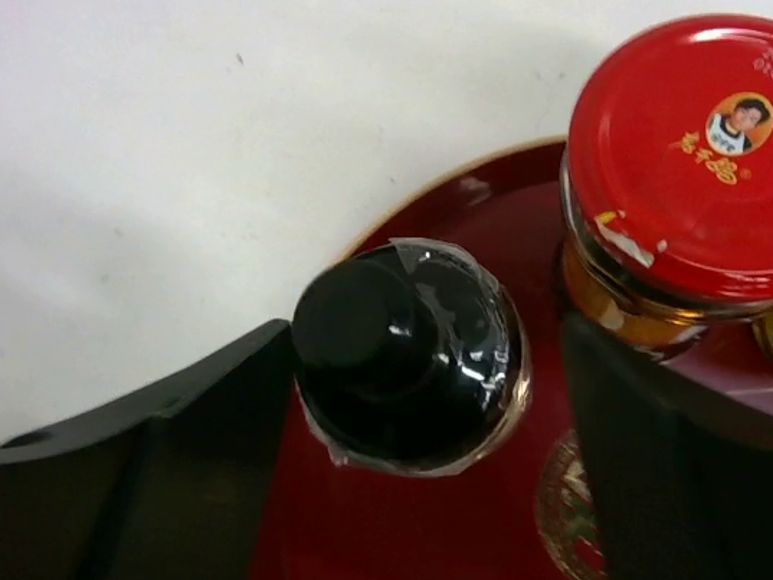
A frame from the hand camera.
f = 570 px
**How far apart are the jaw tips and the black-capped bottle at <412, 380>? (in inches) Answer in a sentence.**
The black-capped bottle at <412, 380> sits 1.3 in from the gripper's fingertips.

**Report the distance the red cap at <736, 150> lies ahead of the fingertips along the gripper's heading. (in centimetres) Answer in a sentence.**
Moving straight along its axis, the tool tip reaches the level of the red cap at <736, 150> after 0.8 cm.

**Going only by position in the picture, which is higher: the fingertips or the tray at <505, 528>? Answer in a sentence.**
The fingertips are higher in the picture.

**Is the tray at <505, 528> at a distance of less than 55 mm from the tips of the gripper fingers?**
no

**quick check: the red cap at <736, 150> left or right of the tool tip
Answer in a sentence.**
Compared with the jaws, the red cap at <736, 150> is off to the right.

